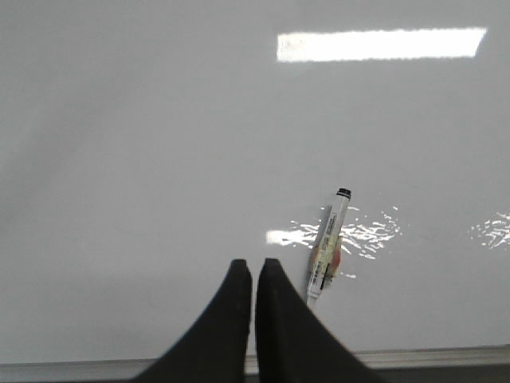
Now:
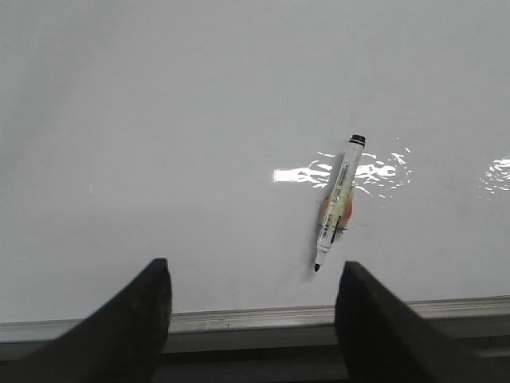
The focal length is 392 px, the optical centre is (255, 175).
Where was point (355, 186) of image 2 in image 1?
[343, 236]
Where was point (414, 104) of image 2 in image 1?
[395, 163]
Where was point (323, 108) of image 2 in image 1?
[313, 164]
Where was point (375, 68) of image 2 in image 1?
[359, 131]
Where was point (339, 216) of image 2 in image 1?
[328, 263]
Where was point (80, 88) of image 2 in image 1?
[94, 144]
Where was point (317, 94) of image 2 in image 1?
[307, 152]
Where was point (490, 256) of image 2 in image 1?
[472, 307]
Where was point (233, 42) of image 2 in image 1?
[233, 106]
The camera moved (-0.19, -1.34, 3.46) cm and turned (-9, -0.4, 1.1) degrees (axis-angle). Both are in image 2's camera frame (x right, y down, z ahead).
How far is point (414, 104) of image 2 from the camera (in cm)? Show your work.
Same point in image 1: (395, 163)
Lens distortion: small
With the camera's turn undone = (395, 163) rotated by (9, 0.4, -1.1) degrees = (400, 98)
Shift in x = 400 - 414 = -14 px
Pixels from centre = 400 - 255 = 145 px
Depth = (focal length * move right - pixels from centre * move ahead) / shift = (392 * (-0.19) - 145 * 3.46) / (-14) = (-74.48 - 501.7) / (-14) = -576.18 / (-14) = 41.2 cm
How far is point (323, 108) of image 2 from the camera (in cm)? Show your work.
Same point in image 1: (313, 164)
Lens distortion: small
With the camera's turn undone = (313, 164) rotated by (9, 0.4, -1.1) degrees = (316, 100)
Shift in y = 100 - 108 = -8 px, too small to triangulate
Depth by eye ≈ 40.2 cm
